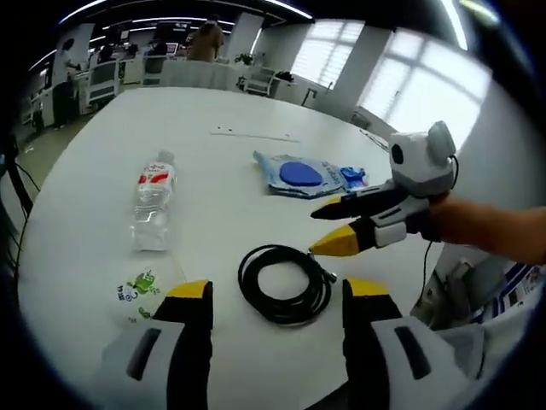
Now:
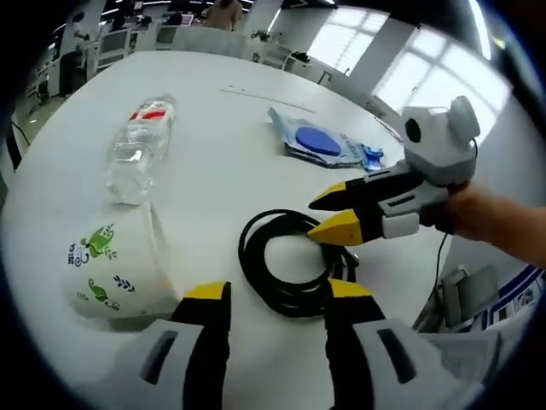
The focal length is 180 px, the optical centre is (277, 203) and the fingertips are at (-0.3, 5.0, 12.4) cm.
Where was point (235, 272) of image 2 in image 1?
[238, 297]
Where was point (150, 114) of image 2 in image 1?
[156, 177]
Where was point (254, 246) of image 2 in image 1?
[250, 274]
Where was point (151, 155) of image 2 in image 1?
[163, 212]
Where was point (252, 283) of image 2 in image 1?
[251, 302]
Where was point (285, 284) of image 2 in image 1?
[276, 301]
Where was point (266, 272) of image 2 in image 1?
[261, 293]
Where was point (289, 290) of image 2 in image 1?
[280, 305]
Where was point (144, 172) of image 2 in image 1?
[160, 226]
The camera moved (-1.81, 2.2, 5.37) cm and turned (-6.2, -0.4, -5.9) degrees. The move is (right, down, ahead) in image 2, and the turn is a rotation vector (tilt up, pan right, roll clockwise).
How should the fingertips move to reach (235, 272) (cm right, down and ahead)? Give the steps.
Same point in image 1: (238, 297)
Lens distortion: too large to triangulate
Estimated depth ≈ 14.1 cm
Right of the camera ≈ -3.6 cm
Down from the camera ≈ 5.9 cm
Offset = (right, down, depth) - fingertips = (-3.6, 5.9, 14.1) - (-0.3, 5.0, 12.4) = (-3.3, 0.9, 1.7) cm
Would closing now pinch that exact spot? no
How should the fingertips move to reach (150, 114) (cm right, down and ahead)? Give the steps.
Same point in image 1: (156, 177)
Lens distortion: too large to triangulate
Estimated depth ≈ 13.4 cm
Right of the camera ≈ -13.2 cm
Down from the camera ≈ -9.2 cm
Offset = (right, down, depth) - fingertips = (-13.2, -9.2, 13.4) - (-0.3, 5.0, 12.4) = (-12.9, -14.2, 1.0) cm
Would closing now pinch that exact spot? no
